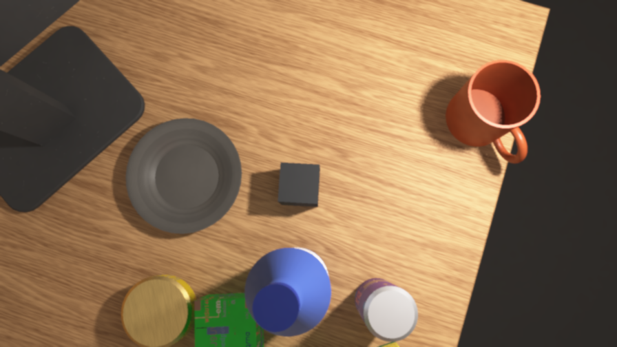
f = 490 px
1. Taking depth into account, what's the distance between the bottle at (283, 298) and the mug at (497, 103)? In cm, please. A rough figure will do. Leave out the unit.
45
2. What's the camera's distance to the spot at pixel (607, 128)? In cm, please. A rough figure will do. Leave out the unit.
152
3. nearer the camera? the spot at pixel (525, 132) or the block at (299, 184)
block at (299, 184)
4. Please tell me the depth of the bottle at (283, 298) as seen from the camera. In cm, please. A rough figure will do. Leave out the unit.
31
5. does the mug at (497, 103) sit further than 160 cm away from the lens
No
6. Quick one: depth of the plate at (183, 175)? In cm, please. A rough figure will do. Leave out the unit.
63
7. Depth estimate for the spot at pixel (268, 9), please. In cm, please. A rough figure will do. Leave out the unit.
66
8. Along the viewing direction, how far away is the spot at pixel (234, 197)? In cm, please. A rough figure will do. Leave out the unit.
61
